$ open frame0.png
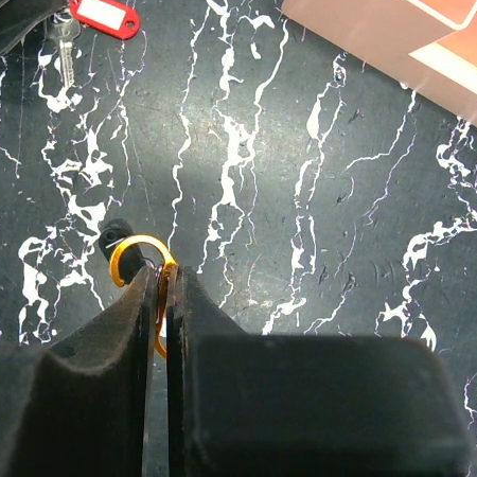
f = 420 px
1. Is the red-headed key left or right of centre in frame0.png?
left
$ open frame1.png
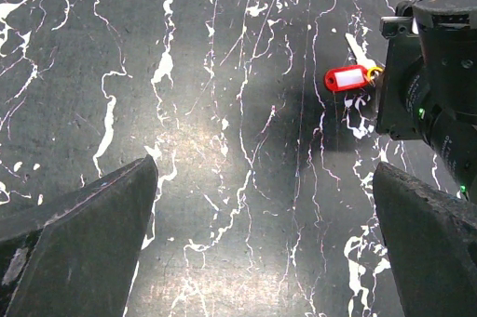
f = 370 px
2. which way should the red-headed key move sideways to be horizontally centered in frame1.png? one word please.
left
